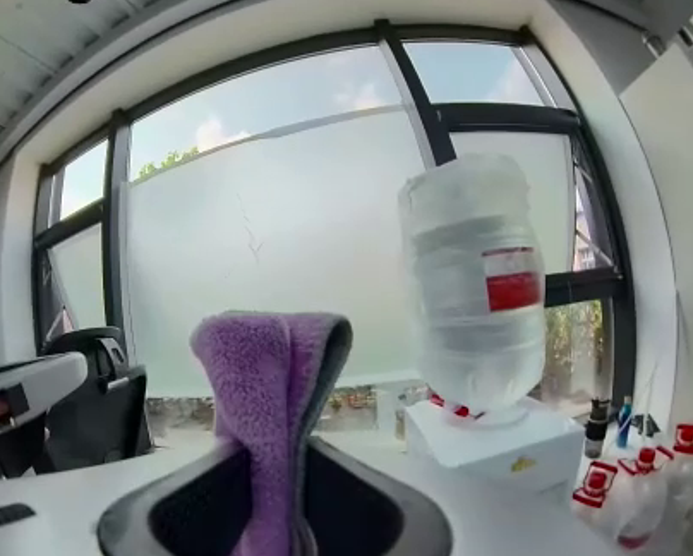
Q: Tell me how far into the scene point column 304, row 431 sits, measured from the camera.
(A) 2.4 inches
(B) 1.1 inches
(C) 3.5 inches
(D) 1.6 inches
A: C
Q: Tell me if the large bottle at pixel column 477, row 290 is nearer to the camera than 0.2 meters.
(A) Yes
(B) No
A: B
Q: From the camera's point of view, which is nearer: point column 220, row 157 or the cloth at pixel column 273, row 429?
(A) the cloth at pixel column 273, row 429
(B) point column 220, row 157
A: A
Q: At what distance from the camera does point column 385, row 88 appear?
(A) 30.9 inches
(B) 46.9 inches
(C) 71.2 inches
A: B
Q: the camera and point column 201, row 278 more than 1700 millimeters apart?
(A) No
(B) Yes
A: A
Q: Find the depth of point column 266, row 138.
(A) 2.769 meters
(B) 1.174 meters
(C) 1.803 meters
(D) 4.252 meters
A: B
